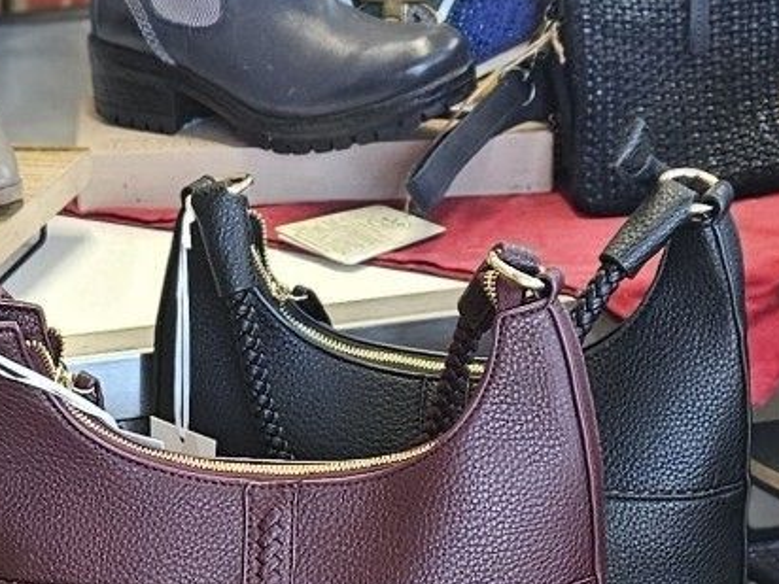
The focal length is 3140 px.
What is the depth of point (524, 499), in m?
1.355
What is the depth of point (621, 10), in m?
1.658
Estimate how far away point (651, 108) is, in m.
1.688
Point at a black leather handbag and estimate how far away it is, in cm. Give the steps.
Pixel: (638, 403)
Opposite edges: (174, 248), (742, 547)
Apparent size = sqrt((742 - 174)^2 + (547 - 248)^2) = 642 px
Actual size ≈ 29.7 cm
Distance from the camera = focal length * actual size / apparent size = 3140 * 29.7 / 642 = 145.3 cm
